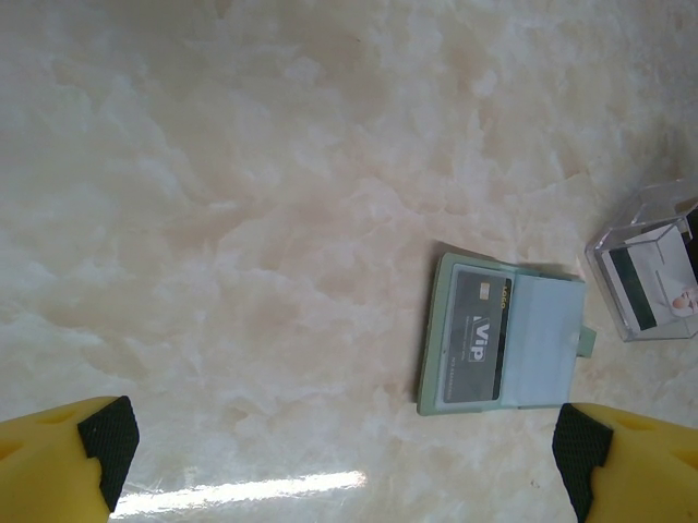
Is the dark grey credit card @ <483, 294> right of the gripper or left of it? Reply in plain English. Relative to the gripper, the dark grey credit card @ <483, 294> is on the right.
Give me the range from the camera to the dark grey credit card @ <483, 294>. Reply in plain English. Relative to the camera, the dark grey credit card @ <483, 294> sits at a depth of 28.7 centimeters.
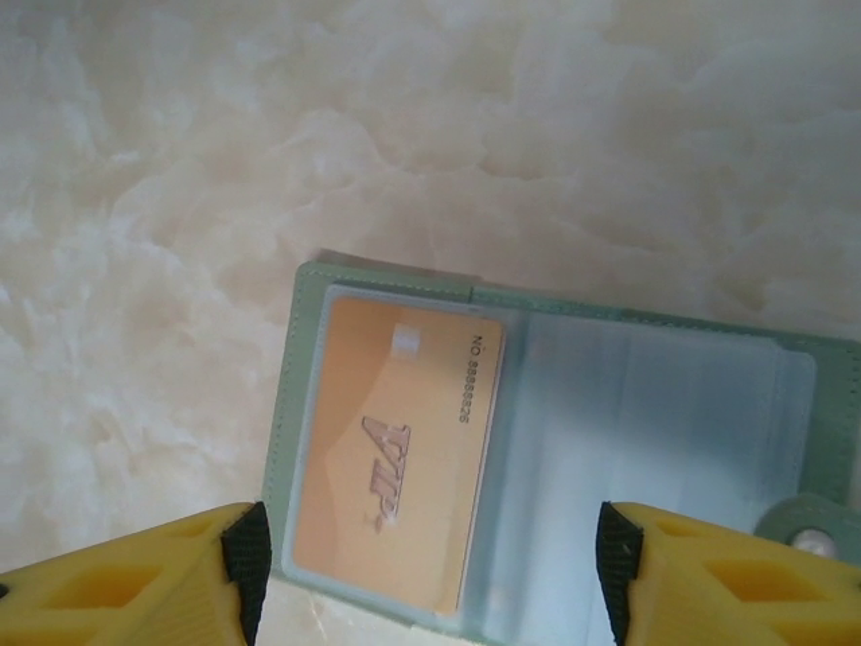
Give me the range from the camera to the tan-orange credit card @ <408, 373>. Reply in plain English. Relative to the camera, the tan-orange credit card @ <408, 373> sits at a depth of 15.7 centimeters.
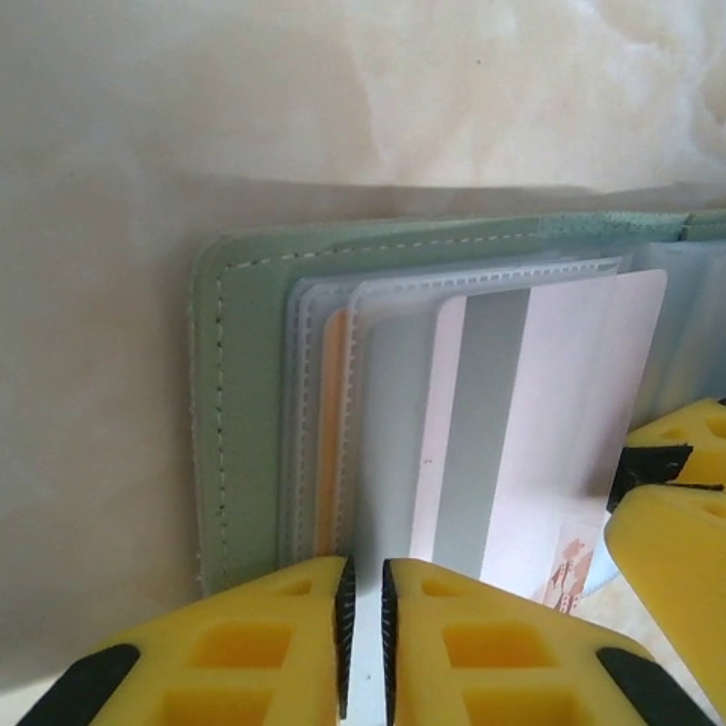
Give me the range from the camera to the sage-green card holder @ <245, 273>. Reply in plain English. Relative to the camera, the sage-green card holder @ <245, 273> sits at a depth of 6.8 centimeters.
